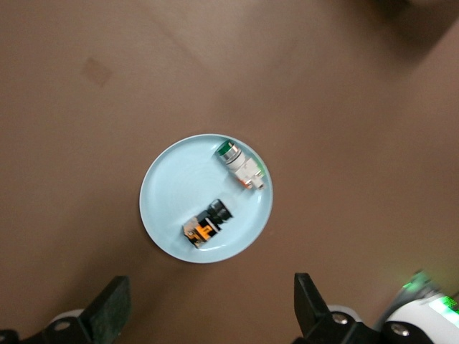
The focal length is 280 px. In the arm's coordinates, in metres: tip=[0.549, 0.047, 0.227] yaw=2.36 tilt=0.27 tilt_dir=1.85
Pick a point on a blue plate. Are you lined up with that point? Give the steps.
Blue plate: pixel (169, 193)
Where the gripper would land: (184, 185)
Offset right in the picture ≈ -0.021 m
Offset up in the picture ≈ -0.010 m
Picture right, in the arm's axes = (cos(yaw), sin(yaw)) = (cos(2.36), sin(2.36)) = (-0.710, 0.704)
Picture up, in the arm's axes = (-sin(yaw), cos(yaw)) = (-0.704, -0.710)
Move = offset right * picture right + offset up * picture up = -0.021 * (-0.710, 0.704) + (-0.010) * (-0.704, -0.710) = (0.022, -0.008) m
New position = tip + move = (0.549, 0.047) + (0.022, -0.008) = (0.571, 0.039) m
Distance to move = sqrt(0.022^2 + (-0.008)^2) = 0.023 m
Lined up (within 0.02 m)? 0.023 >= 0.02, so no
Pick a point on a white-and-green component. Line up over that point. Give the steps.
White-and-green component: pixel (240, 164)
Where the gripper would land: (184, 185)
Offset right in the picture ≈ 0.074 m
Offset up in the picture ≈ 0.029 m
Picture right, in the arm's axes = (cos(yaw), sin(yaw)) = (cos(2.36), sin(2.36)) = (-0.710, 0.704)
Picture up, in the arm's axes = (-sin(yaw), cos(yaw)) = (-0.704, -0.710)
Move = offset right * picture right + offset up * picture up = 0.074 * (-0.710, 0.704) + 0.029 * (-0.704, -0.710) = (-0.073, 0.032) m
New position = tip + move = (0.549, 0.047) + (-0.073, 0.032) = (0.476, 0.079) m
Distance to move = sqrt((-0.073)^2 + 0.032^2) = 0.080 m
Lined up before the move (within 0.02 m)? 0.080 >= 0.02, so no
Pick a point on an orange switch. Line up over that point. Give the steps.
Orange switch: pixel (206, 223)
Where the gripper would land: (184, 185)
Offset right in the picture ≈ 0.025 m
Offset up in the picture ≈ -0.046 m
Picture right, in the arm's axes = (cos(yaw), sin(yaw)) = (cos(2.36), sin(2.36)) = (-0.710, 0.704)
Picture up, in the arm's axes = (-sin(yaw), cos(yaw)) = (-0.704, -0.710)
Move = offset right * picture right + offset up * picture up = 0.025 * (-0.710, 0.704) + (-0.046) * (-0.704, -0.710) = (0.015, 0.050) m
New position = tip + move = (0.549, 0.047) + (0.015, 0.050) = (0.564, 0.097) m
Distance to move = sqrt(0.015^2 + 0.050^2) = 0.052 m
Lined up before the move (within 0.02 m)? 0.052 >= 0.02, so no
